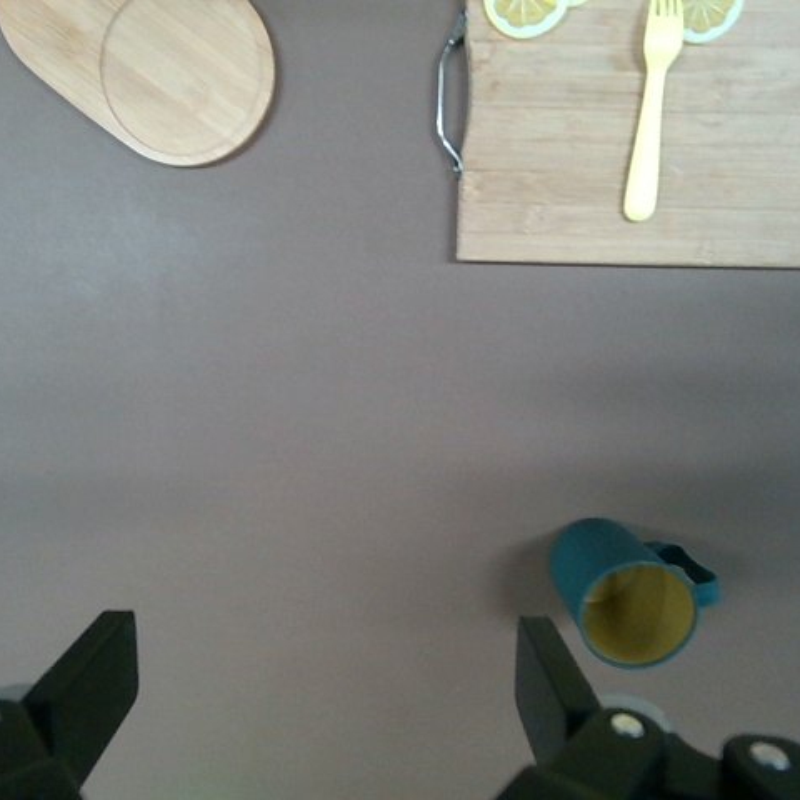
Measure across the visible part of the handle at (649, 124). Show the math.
Real span ~ 10.4 cm
Opposite edges: (638, 221), (656, 71)
Apparent span = sqrt((656 - 638)**2 + (221 - 71)**2) = 151 px
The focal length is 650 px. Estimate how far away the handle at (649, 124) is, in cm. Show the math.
Depth = focal length * real span / apparent span = 650 * 10.4 / 151 = 44.8 cm
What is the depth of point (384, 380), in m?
0.518
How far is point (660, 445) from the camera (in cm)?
52.5
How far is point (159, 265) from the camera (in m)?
0.505
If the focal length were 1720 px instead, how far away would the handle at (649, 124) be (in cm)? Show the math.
Depth = focal length * real span / apparent span = 1720 * 10.4 / 151 = 118.5 cm
